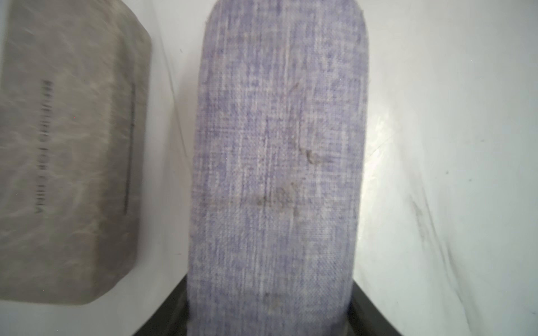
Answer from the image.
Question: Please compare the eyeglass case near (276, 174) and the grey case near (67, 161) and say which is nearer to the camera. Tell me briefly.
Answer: the eyeglass case

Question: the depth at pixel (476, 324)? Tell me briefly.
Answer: It's about 12.3 cm away.

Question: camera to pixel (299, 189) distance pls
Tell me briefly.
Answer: 6.0 cm.

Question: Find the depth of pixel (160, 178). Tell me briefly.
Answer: 13.1 cm from the camera.

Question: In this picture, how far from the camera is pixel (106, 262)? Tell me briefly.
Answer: Pixel (106, 262) sits about 10.5 cm away.

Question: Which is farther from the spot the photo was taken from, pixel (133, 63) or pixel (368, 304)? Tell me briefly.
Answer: Pixel (133, 63) is the farther one.

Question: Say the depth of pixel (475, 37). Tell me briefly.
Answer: Around 12.9 cm.

